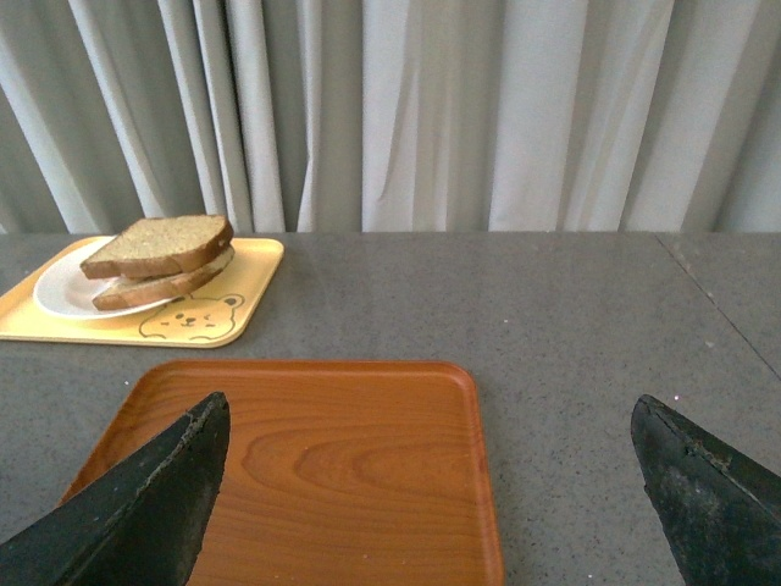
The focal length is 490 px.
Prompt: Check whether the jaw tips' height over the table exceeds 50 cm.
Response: no

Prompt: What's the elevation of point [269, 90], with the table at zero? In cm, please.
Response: 20.0 cm

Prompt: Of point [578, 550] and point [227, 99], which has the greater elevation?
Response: point [227, 99]

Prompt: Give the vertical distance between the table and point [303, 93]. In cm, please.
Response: 19.3 cm

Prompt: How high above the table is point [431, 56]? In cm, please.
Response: 23.7 cm

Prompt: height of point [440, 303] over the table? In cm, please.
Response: 0.0 cm

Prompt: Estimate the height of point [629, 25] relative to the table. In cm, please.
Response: 26.7 cm

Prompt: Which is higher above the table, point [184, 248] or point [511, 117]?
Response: point [511, 117]

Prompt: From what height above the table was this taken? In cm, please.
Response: 31.9 cm

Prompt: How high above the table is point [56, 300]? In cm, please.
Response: 1.7 cm

